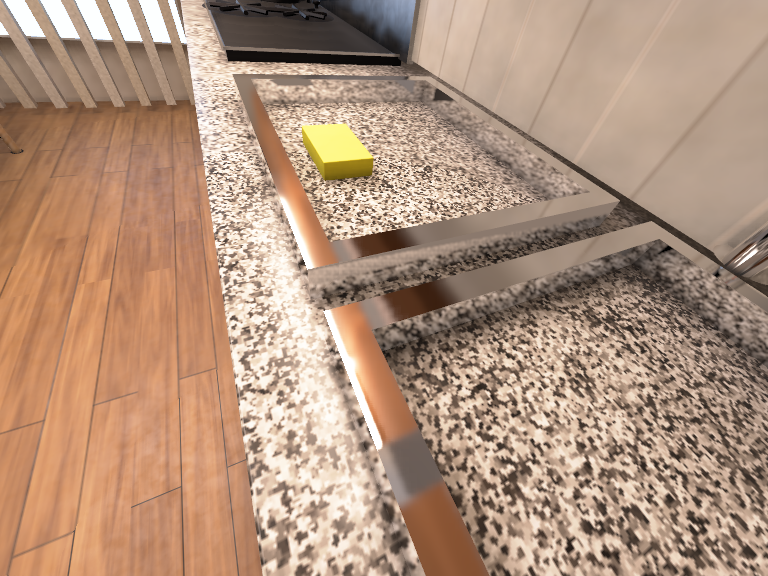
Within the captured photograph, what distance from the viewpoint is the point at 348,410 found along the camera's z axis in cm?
23.6

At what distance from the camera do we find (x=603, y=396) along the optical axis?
0.272 metres

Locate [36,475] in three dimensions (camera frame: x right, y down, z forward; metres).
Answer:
(-1.050, 0.567, 0.891)

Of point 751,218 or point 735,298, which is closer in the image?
point 735,298

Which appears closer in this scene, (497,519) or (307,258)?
(497,519)

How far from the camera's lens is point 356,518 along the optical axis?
7.60 inches

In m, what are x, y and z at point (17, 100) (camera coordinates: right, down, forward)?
(-2.910, -1.489, 2.341)

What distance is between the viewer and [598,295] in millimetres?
360

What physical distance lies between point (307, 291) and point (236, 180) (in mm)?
236

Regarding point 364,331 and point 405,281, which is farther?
point 405,281

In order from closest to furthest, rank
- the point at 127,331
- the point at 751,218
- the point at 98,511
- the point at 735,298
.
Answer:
the point at 735,298 → the point at 751,218 → the point at 98,511 → the point at 127,331

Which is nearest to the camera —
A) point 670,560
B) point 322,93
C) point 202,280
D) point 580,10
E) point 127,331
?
point 670,560

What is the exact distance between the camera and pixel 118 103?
238.9 centimetres

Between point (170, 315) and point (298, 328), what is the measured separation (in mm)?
1329

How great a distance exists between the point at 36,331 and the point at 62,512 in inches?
29.06

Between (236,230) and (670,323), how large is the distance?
1.721 ft

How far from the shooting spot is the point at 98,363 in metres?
1.125

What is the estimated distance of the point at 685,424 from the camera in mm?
264

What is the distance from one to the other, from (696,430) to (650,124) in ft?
1.355

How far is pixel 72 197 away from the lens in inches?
67.24

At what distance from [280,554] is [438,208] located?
41.0cm

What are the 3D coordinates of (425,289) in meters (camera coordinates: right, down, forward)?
(0.038, 0.001, 0.271)

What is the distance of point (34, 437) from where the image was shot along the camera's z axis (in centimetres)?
95.1
